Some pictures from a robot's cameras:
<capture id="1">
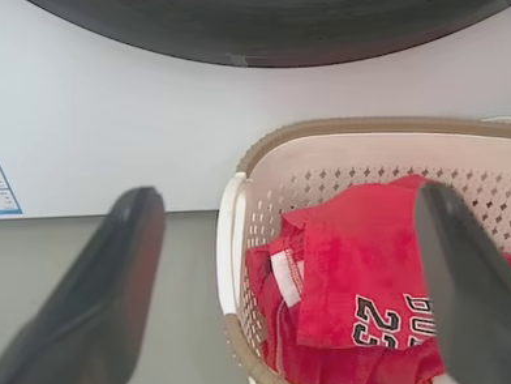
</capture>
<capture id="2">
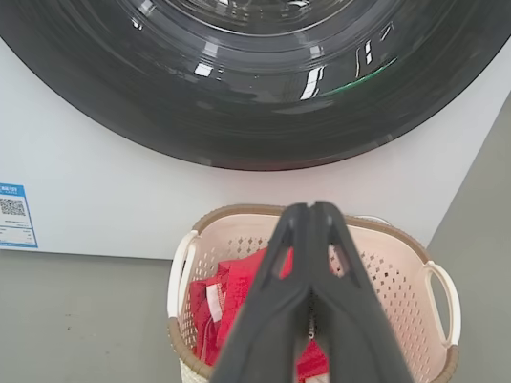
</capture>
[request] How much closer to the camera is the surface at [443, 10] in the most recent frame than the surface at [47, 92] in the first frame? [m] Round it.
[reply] 0.08
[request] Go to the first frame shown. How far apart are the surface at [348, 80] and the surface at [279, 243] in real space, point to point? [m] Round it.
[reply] 0.14
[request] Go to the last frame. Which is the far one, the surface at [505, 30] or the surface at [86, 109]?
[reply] surface at [86, 109]
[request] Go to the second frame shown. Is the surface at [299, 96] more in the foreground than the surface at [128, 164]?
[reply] Yes
